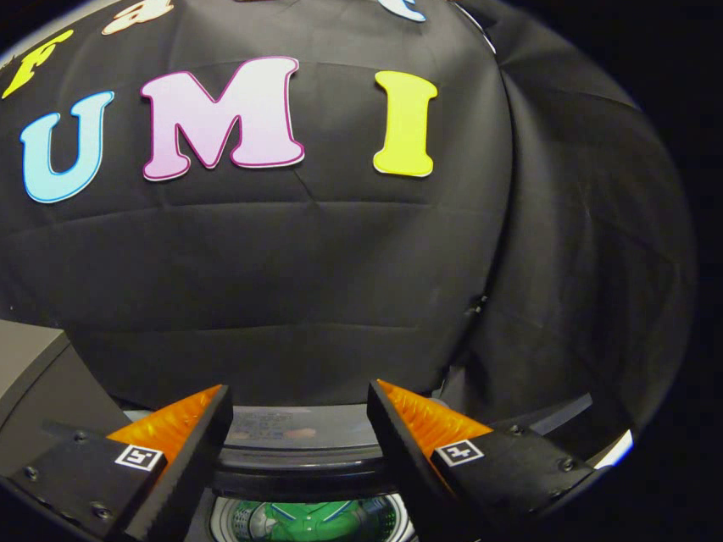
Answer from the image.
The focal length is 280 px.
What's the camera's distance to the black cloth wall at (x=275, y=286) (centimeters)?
About 62.5 cm
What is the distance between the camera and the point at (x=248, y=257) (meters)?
About 0.579 m
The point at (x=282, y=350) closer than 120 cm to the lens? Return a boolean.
True
